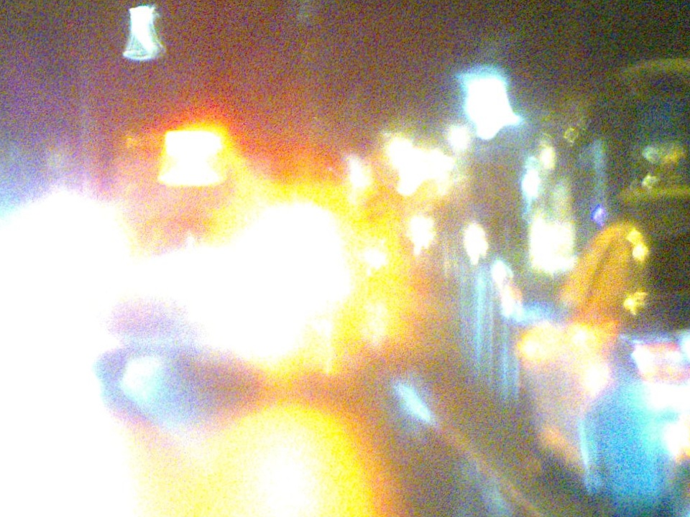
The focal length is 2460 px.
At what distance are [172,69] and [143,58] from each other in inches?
32.1

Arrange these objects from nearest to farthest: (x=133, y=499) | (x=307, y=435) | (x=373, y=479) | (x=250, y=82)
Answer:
(x=133, y=499) → (x=373, y=479) → (x=307, y=435) → (x=250, y=82)

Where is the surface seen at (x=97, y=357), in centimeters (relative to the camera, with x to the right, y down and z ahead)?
(-186, 74, 1840)

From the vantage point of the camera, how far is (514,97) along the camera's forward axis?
51.8 metres

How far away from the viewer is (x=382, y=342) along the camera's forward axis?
21964 millimetres

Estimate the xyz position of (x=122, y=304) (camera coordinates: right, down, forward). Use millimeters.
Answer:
(-1673, 341, 18453)

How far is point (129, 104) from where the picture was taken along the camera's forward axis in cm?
6075

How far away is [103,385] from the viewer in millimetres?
18563

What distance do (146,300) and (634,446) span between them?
8901mm

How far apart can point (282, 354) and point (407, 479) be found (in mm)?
5057

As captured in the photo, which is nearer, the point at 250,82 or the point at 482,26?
the point at 482,26

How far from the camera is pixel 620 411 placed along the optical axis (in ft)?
32.2

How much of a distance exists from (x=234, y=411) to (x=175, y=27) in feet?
142

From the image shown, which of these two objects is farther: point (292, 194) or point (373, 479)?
point (292, 194)

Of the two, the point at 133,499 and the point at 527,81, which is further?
the point at 527,81

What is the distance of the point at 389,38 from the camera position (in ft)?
205

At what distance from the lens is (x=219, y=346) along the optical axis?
1833cm

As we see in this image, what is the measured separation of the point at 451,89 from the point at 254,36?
12394 millimetres

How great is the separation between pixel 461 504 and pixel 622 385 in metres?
2.69

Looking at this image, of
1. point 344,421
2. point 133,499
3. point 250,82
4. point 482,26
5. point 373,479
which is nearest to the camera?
point 133,499

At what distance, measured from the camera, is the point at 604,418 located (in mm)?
9740

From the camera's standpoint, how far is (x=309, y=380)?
59.9 ft

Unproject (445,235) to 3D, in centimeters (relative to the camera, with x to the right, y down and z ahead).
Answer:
(172, -39, 4259)
